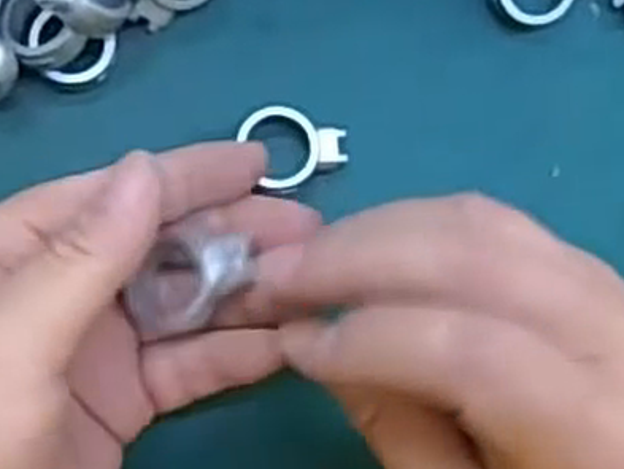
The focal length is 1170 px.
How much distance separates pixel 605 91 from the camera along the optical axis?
1.238 feet

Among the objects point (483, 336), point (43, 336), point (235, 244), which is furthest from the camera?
point (235, 244)

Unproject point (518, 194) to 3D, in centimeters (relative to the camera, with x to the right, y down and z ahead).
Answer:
(6.5, -1.3, 37.4)

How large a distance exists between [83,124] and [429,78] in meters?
0.110

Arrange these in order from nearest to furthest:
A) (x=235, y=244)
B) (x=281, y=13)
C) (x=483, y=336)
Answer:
(x=483, y=336) < (x=235, y=244) < (x=281, y=13)

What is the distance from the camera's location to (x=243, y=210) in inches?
11.69

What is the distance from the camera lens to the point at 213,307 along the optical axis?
28.8 centimetres

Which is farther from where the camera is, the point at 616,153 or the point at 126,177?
the point at 616,153

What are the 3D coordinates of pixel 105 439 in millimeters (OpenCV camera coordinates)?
(-52, 52, 292)

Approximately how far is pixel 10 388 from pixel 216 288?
0.060m

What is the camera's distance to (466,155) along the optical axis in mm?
373

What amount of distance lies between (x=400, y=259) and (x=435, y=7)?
6.26 inches

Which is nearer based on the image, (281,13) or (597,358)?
(597,358)

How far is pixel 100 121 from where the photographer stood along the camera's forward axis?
1.176 feet

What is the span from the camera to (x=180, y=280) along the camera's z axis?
30.1cm

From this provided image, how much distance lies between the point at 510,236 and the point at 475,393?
0.129 ft

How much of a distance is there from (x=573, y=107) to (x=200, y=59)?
0.119 meters

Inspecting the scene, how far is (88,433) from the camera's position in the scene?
289 mm

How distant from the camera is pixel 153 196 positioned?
0.267 m

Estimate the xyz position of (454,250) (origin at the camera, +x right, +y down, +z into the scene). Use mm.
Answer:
(29, 3, 237)

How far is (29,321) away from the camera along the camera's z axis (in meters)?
0.250

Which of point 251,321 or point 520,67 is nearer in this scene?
point 251,321
